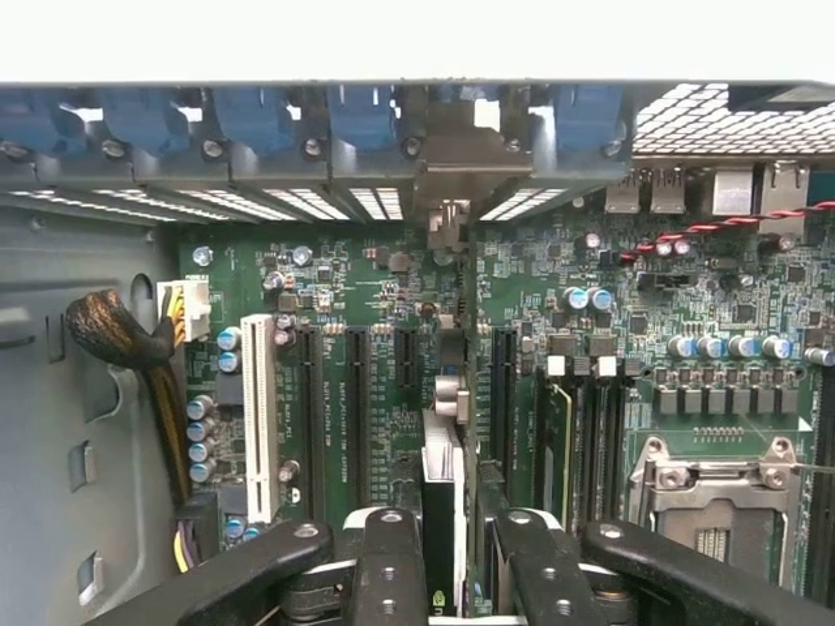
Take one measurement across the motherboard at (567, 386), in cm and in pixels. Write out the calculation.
True size ≈ 27.5 cm
Edge pixels: (186, 361), (820, 404)
Apparent size = √((820 − 186)² + (404 − 361)²) = 635 px
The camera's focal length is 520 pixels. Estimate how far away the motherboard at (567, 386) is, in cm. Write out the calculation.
Distance = focal length × true size ÷ apparent size = 520 × 27.5 ÷ 635 = 22.5 cm
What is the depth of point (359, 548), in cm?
9.8
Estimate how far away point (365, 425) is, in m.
0.216
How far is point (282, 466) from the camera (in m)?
0.219
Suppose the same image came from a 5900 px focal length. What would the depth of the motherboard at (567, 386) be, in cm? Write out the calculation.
Distance = focal length × true size ÷ apparent size = 5900 × 27.5 ÷ 635 = 255.5 cm
